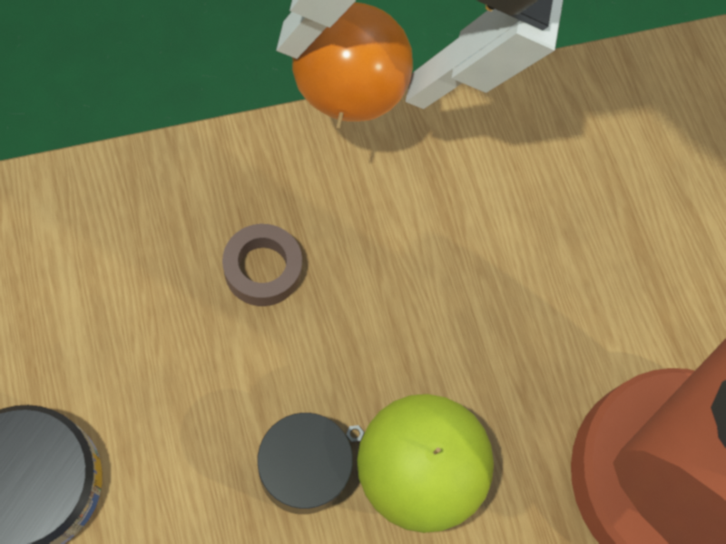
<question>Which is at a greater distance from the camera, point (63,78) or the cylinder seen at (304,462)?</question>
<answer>Point (63,78)</answer>
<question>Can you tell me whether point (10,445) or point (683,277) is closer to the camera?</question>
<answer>Point (10,445)</answer>
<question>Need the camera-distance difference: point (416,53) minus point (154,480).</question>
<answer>~83.5 centimetres</answer>
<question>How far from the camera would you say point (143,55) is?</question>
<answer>~134.4 centimetres</answer>
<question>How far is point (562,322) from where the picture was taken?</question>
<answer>~60.8 centimetres</answer>
